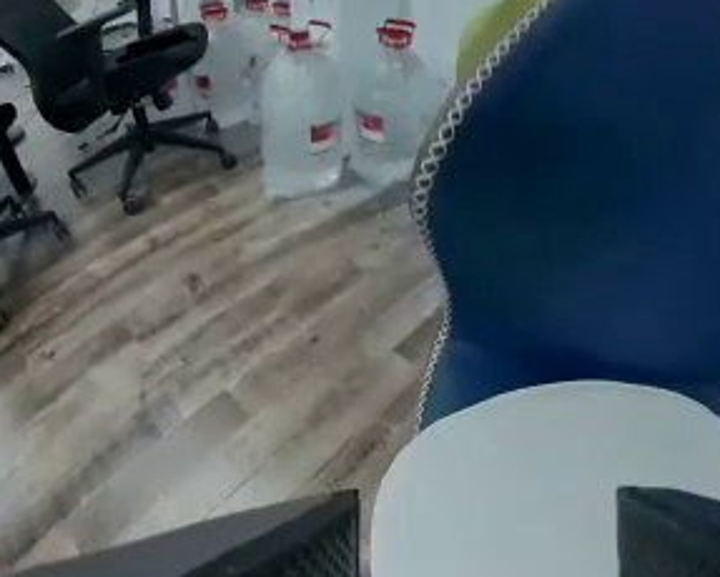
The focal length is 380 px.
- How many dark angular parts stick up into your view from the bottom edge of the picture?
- There are two dark angular parts at the bottom edge.
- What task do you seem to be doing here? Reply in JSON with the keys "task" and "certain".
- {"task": "possibly approaching or handling a blue item with pale stitching along its edge", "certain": false}
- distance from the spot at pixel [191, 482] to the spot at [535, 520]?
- 73.0 centimetres
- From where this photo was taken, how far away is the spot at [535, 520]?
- 26.4 centimetres
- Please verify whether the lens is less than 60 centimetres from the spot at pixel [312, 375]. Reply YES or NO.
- NO
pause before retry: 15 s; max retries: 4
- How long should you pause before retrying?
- You should pause for 15 seconds.
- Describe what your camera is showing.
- A blue item with a pale stitched edge and a rounded white surface fill the right side, with a wood-look floor, dark office chairs and large clear bottles with red caps beyond.
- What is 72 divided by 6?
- It's 12.
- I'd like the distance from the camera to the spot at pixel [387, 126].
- 128.5 centimetres
